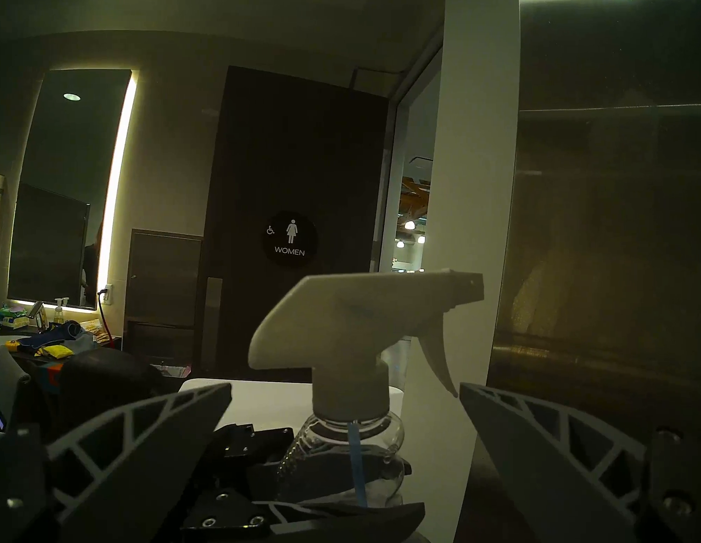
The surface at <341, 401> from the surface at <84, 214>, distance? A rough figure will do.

241 cm.

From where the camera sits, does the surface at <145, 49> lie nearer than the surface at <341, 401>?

No.

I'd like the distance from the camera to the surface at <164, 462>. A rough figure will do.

7 cm.

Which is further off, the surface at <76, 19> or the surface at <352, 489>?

The surface at <76, 19>.

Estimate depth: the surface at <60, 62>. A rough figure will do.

174 cm.

